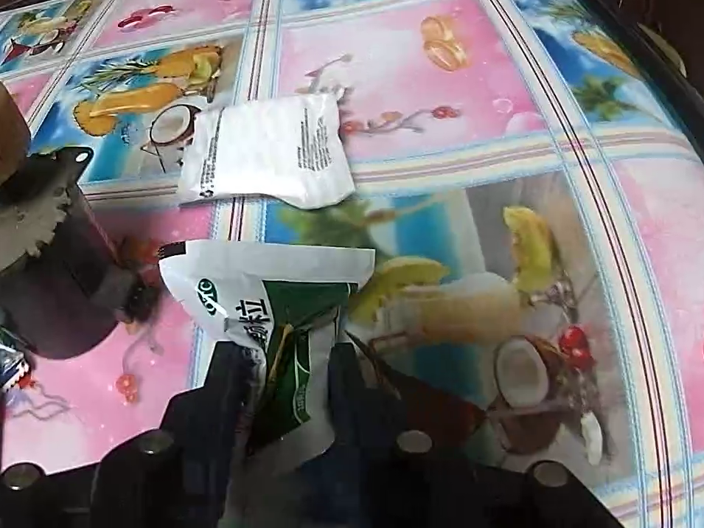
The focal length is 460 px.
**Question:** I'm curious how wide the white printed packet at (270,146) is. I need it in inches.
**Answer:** The breadth of the white printed packet at (270,146) is about 2.9 inches.

